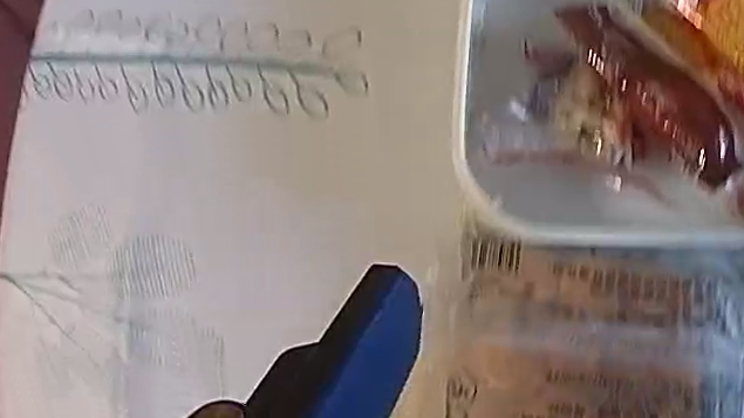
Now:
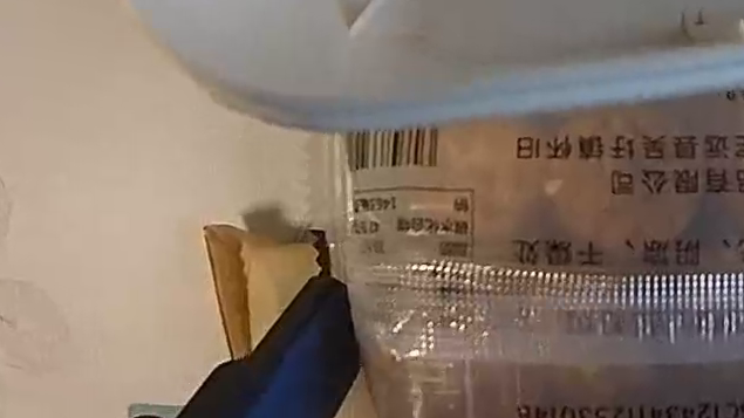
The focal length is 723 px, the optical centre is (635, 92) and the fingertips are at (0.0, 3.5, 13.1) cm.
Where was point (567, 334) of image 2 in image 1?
[569, 341]
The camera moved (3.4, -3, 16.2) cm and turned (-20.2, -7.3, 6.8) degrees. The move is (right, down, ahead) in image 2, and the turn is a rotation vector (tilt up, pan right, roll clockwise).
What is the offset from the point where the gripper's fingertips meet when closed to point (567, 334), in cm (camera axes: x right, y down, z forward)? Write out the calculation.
Same point in image 1: (569, 341)
Lens distortion: too large to triangulate
Depth by eye: about 9.2 cm
Right of the camera = (x - centre x) * depth / focal length = (567 - 635) * 9.2 / 723 = -0.9 cm
Down from the camera = (y - centre y) * depth / focal length = (334 - 92) * 9.2 / 723 = 3.1 cm
Offset = (right, down, depth) - fingertips = (-0.9, 3.1, 9.2) - (0.0, 3.5, 13.1) = (-0.9, -0.4, -3.9) cm
Between the fingers? maybe
